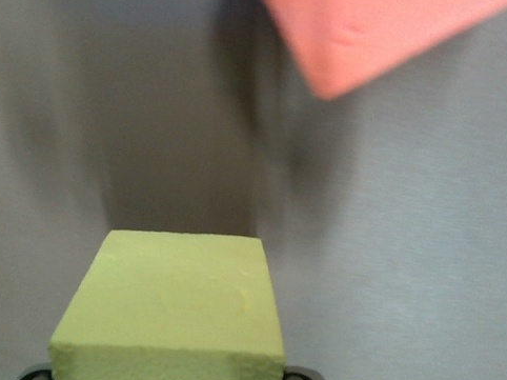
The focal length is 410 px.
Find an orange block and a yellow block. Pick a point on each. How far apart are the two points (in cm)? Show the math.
Orange block: at (356, 8), depth ~ 8.8 cm
Yellow block: at (166, 353), depth ~ 10.0 cm
Difference across the image ~ 9.0 cm
Depth difference = 10.0 - 8.8 = 1.2 cm
Straight-line distance = sqrt(difference across the image**2 + depth difference**2) = sqrt(9.0**2 + 1.2**2) = 9.1 cm
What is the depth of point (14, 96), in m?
0.182
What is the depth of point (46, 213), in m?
0.199
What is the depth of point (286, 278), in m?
0.179
